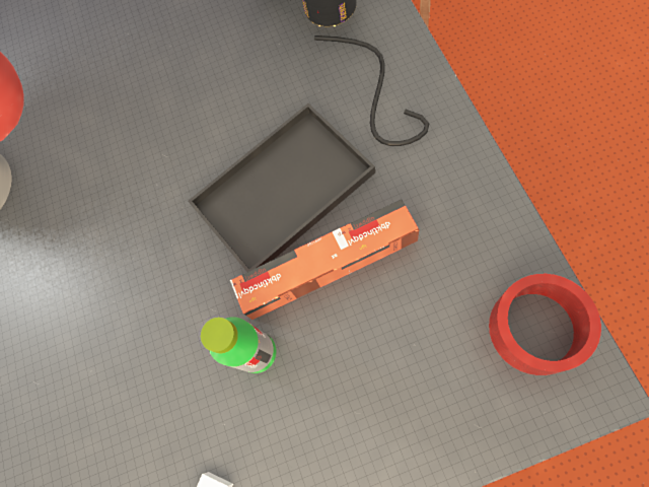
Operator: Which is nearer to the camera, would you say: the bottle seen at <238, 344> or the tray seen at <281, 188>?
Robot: bottle
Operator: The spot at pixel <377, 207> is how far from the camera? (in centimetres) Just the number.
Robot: 60.3
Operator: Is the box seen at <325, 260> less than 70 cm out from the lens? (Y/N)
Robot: Y.
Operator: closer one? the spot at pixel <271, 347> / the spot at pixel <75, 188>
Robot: spot at pixel <271, 347>
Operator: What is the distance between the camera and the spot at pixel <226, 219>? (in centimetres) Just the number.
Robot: 62.1
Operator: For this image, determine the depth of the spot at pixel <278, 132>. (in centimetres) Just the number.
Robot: 63.8
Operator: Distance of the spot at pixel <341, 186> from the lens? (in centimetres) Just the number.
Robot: 61.5
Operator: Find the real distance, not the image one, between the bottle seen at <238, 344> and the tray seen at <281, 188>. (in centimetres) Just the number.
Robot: 23.3
